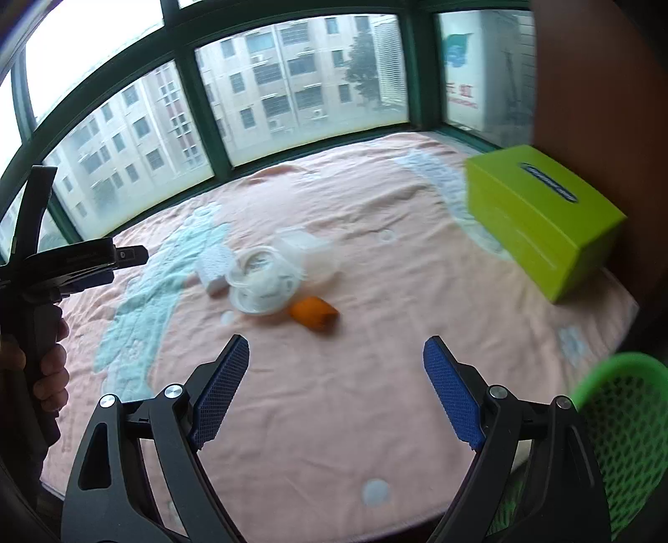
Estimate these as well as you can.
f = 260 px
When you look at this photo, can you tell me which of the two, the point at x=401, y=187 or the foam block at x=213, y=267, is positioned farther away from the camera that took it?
point at x=401, y=187
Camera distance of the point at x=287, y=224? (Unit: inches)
16.3
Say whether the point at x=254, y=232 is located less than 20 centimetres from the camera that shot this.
no
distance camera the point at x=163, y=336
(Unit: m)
0.287
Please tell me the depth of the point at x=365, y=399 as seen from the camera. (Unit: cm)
19.9
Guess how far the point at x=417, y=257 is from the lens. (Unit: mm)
308
